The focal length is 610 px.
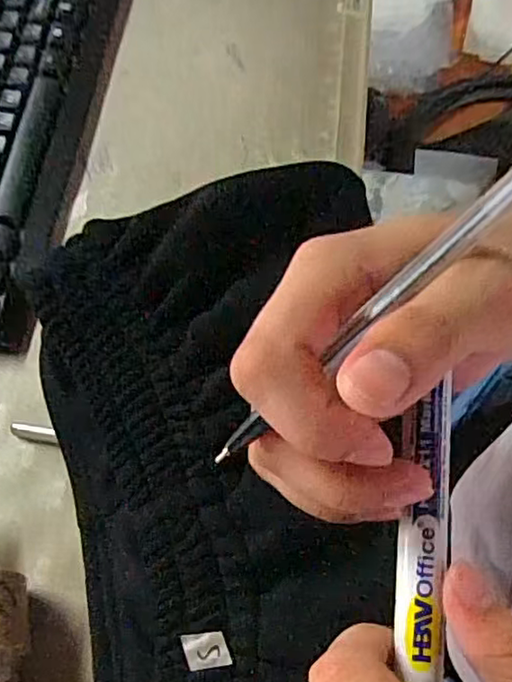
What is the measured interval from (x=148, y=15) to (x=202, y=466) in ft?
1.255

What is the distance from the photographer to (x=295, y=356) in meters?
0.151

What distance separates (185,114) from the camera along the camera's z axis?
48.0 centimetres

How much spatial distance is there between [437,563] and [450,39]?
5.923 feet

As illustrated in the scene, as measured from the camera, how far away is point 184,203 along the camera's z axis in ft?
1.199

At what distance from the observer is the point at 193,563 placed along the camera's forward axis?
263 millimetres

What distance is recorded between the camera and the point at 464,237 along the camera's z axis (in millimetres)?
168

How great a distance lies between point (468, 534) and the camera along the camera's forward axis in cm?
40.9

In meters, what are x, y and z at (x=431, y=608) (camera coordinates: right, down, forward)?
(0.051, 0.078, 0.161)

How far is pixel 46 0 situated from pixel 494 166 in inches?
41.71

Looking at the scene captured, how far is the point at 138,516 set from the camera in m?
0.279

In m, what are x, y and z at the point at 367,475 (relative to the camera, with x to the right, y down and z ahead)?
(0.030, 0.038, 0.159)

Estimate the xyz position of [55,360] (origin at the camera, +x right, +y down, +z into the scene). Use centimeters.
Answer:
(-10.8, 1.7, 33.1)

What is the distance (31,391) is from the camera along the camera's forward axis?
376 millimetres

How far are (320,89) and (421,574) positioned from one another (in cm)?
38.7

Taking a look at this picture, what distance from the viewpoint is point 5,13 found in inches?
19.77
